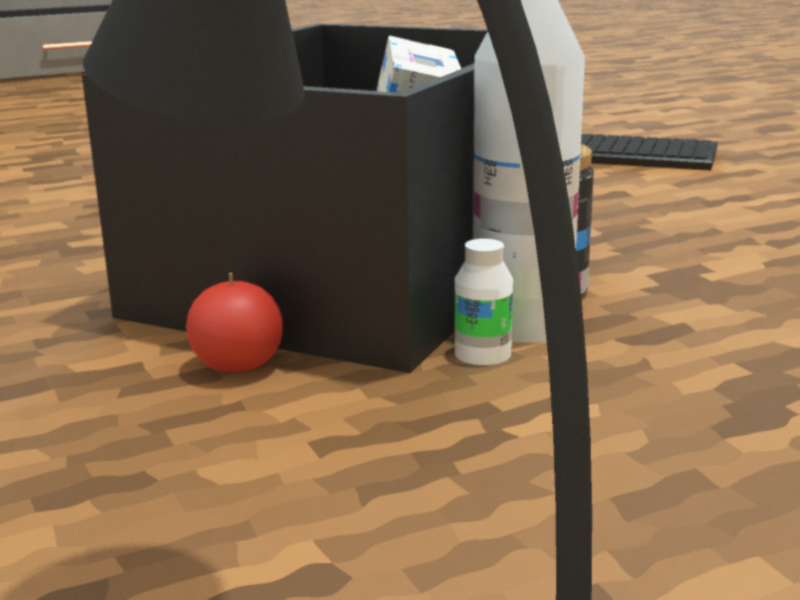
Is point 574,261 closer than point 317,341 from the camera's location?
Yes

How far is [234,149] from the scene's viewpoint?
821mm

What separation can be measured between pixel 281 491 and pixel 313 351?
0.693 feet

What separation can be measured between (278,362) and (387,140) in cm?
21.0

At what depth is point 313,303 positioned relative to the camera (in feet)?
2.751

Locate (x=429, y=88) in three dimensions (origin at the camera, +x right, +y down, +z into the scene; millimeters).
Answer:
(22, -159, 776)

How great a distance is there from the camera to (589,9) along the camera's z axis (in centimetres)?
344.5

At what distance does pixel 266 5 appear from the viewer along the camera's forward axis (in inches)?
18.45

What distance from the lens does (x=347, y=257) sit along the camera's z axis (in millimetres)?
809

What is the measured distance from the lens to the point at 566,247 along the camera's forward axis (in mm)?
395

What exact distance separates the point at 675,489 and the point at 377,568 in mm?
203

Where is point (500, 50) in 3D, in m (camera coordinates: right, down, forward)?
(0.037, -0.093, 0.383)

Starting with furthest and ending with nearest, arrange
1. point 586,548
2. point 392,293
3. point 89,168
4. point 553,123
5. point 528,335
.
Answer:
point 89,168 > point 528,335 > point 392,293 > point 586,548 > point 553,123

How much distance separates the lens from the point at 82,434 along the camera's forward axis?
73.5cm

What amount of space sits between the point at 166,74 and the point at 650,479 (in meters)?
0.401

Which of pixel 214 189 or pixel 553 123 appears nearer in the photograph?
pixel 553 123

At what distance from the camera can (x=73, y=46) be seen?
223.3cm

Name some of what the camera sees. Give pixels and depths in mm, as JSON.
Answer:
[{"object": "bottle", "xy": [483, 305], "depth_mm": 814}]
